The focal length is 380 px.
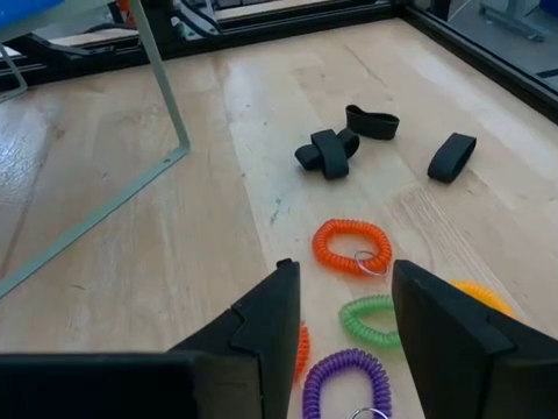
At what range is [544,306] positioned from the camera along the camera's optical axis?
212 millimetres

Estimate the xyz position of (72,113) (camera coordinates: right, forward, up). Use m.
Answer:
(-0.245, 0.466, 0.114)

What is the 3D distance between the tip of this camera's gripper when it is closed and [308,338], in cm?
12.5

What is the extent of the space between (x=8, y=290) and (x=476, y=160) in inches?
14.91

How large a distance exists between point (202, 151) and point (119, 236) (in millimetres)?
117

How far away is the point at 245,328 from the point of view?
65mm

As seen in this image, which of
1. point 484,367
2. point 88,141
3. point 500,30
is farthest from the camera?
point 500,30

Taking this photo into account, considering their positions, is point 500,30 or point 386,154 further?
point 500,30

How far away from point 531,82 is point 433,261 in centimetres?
25.6

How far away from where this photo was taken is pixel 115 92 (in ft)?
1.62

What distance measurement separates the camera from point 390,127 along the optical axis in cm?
33.9

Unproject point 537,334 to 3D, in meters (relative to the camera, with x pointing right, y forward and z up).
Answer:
(0.044, 0.060, -0.021)

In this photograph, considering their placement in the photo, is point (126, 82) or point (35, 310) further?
point (126, 82)

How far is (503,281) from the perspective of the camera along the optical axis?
0.23 meters

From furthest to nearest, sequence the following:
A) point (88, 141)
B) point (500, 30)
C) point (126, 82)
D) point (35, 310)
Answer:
point (500, 30), point (126, 82), point (88, 141), point (35, 310)

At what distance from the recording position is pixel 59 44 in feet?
1.81

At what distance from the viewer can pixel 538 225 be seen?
256mm

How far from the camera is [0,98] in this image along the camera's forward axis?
0.52 metres

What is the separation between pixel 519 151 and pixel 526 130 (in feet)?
0.12

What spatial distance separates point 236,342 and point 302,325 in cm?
17.4

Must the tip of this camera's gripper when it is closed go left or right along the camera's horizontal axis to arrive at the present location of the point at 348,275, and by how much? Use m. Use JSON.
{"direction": "right", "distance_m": 0.028}

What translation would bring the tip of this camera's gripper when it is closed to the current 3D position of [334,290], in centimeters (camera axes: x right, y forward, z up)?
(1.7, 13.5, -3.3)

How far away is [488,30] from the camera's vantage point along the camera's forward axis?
8.423 ft

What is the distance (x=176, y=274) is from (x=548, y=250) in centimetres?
25.8

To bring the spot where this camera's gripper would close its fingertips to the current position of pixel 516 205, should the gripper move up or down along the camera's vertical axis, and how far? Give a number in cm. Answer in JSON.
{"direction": "up", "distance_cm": 2.3}

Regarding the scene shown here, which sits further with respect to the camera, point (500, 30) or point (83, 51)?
point (500, 30)

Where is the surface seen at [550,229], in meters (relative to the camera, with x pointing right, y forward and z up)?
(0.194, 0.251, -0.015)
